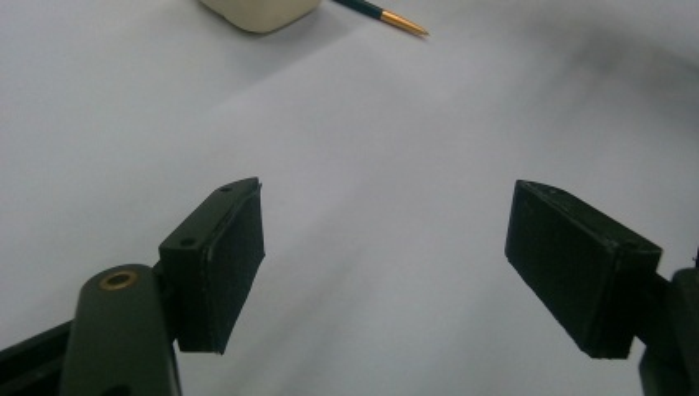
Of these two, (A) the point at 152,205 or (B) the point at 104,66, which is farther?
(B) the point at 104,66

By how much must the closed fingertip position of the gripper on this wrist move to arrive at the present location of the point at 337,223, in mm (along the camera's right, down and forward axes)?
(-16, 11, 70)

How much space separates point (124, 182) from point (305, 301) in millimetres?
104

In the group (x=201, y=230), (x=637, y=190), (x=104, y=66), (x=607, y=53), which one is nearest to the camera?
(x=201, y=230)

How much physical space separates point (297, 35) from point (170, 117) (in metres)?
0.111

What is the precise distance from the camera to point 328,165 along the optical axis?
0.200m

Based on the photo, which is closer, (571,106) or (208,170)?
(208,170)

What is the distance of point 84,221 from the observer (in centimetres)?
15.8

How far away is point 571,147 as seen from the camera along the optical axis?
249mm

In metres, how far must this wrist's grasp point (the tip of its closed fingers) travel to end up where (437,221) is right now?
0.092

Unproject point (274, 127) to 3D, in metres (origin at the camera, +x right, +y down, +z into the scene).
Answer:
(-0.043, -0.041, 0.207)

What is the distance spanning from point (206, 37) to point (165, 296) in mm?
217

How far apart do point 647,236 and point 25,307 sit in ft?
1.052

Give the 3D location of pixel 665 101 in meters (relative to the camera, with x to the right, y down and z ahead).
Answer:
(0.266, -0.082, 0.300)

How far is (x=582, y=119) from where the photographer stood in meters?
0.268

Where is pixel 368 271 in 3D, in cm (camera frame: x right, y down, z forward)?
(0.9, 3.5, 17.2)

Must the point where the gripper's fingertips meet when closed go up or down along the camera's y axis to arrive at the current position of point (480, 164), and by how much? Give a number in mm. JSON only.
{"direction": "up", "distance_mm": 23}

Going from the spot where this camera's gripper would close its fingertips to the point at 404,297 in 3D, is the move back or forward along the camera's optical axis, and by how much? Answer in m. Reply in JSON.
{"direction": "forward", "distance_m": 0.057}

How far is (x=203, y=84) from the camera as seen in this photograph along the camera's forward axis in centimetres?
21.3

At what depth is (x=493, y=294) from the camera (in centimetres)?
17.9

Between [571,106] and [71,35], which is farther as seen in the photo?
[571,106]

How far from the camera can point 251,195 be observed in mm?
93

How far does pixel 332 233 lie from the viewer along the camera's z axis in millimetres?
179

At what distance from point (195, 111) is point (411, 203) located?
0.433 feet

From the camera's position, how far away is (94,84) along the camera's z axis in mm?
197

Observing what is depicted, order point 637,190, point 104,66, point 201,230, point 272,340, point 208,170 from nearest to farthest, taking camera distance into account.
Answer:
point 201,230 → point 272,340 → point 208,170 → point 104,66 → point 637,190

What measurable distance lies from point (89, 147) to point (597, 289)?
21.3cm
